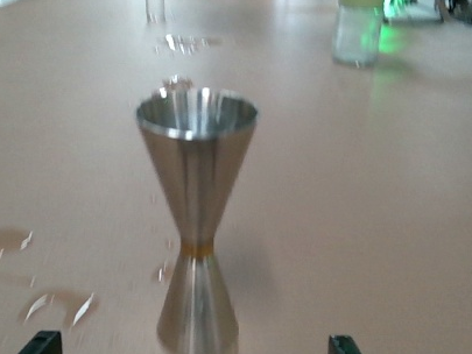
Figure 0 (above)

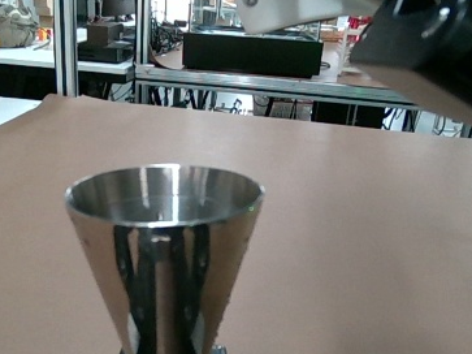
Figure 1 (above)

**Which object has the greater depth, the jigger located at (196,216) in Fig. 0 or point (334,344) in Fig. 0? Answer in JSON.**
{"value": "jigger located at (196,216) in Fig. 0"}

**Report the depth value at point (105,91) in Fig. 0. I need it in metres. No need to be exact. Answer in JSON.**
{"value_m": 0.57}

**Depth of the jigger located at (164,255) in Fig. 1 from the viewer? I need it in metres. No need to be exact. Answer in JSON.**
{"value_m": 0.10}

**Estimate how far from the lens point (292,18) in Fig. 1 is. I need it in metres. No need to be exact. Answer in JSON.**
{"value_m": 0.26}

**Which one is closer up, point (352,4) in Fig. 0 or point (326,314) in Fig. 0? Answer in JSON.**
{"value": "point (326,314) in Fig. 0"}

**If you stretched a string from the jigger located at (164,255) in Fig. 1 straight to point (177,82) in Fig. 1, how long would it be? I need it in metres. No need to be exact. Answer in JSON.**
{"value_m": 1.68}

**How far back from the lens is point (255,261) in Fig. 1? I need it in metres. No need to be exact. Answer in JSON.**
{"value_m": 0.55}

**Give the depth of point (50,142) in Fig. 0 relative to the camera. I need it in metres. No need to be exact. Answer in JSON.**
{"value_m": 0.42}

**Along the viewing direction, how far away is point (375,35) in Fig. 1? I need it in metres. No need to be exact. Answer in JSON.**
{"value_m": 0.20}

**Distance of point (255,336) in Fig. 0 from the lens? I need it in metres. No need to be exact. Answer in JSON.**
{"value_m": 0.23}

